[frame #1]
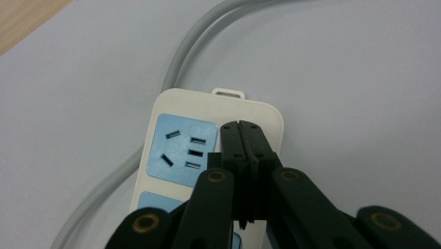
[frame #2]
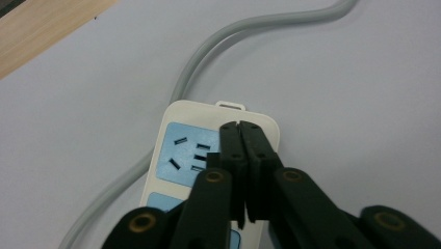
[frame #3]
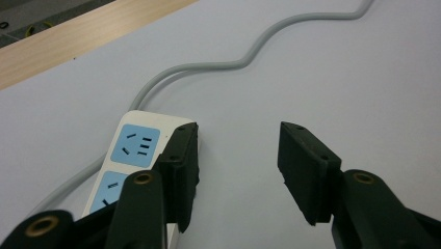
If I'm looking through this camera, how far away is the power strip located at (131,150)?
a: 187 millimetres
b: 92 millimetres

a

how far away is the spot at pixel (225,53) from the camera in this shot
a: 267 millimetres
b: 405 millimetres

a

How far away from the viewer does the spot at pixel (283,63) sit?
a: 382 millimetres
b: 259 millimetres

b

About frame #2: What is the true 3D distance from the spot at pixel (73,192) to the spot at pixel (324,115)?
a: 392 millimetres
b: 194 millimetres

b

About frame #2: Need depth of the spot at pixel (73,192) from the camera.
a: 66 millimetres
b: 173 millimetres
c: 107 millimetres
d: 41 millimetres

b

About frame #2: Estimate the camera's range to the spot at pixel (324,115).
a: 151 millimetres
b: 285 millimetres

a

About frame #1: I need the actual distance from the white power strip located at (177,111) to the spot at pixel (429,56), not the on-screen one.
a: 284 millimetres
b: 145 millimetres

b

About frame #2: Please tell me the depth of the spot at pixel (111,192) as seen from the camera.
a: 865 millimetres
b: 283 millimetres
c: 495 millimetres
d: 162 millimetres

d

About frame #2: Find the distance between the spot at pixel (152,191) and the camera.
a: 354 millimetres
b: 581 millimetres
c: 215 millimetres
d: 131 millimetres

d

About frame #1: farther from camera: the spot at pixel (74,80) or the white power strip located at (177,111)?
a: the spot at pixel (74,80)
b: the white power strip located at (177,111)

a

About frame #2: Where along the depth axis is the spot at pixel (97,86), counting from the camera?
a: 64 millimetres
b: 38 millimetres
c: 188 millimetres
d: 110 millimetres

c

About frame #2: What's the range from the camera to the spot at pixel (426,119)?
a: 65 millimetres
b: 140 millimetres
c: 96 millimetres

b

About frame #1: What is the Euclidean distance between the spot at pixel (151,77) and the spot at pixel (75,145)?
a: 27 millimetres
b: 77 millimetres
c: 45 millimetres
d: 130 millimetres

b

